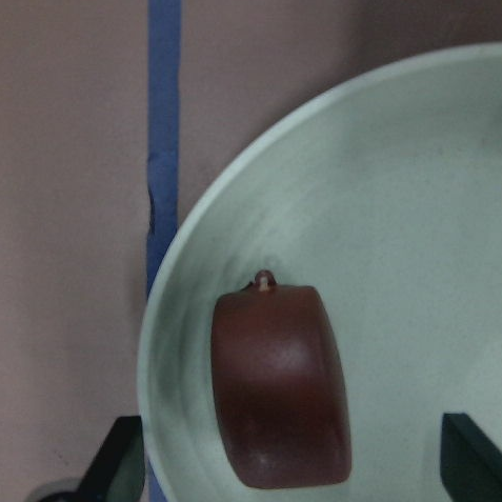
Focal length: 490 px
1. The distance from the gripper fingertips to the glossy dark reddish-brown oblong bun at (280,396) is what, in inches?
1.4
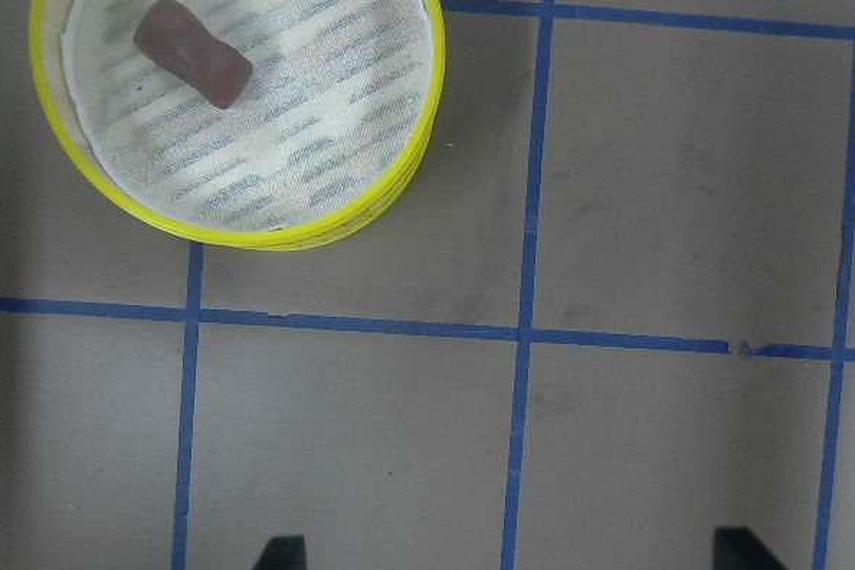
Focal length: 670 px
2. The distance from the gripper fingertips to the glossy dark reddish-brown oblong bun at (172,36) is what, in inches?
13.1
